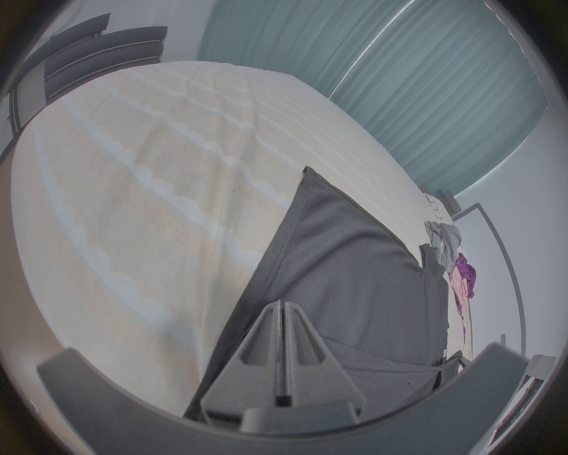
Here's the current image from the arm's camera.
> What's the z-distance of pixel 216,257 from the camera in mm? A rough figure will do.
From the viewpoint of this photo, pixel 216,257 is 111 millimeters away.
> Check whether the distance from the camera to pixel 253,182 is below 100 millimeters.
No.
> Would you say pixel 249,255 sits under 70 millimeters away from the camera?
No.
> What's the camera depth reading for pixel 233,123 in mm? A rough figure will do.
Looking through the camera, pixel 233,123 is about 197 millimeters away.
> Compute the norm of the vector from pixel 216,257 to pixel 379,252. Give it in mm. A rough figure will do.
From pixel 216,257 to pixel 379,252 it is 223 millimeters.
